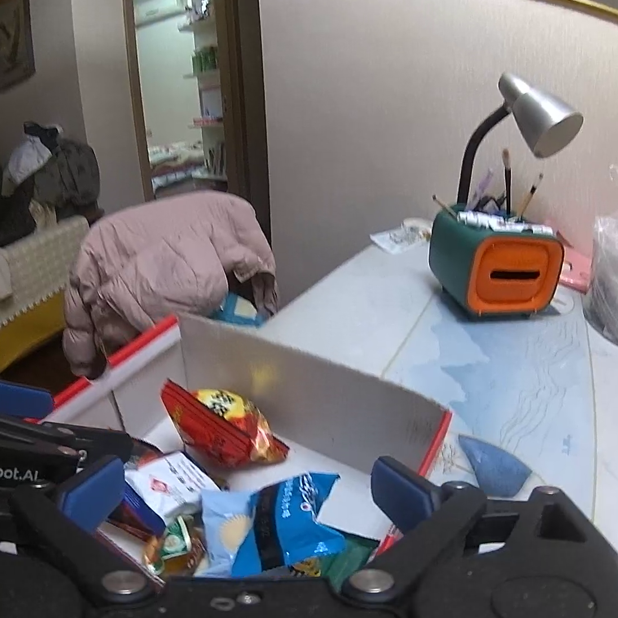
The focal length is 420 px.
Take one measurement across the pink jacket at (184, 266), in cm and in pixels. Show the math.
Real size ≈ 57.9 cm
Opposite edges: (64, 310), (265, 238)
Size in pixels = √((265 - 64)² + (310 - 238)²) = 214 px
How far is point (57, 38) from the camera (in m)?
1.378
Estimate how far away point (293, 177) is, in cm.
119.1
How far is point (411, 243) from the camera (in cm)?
82.4
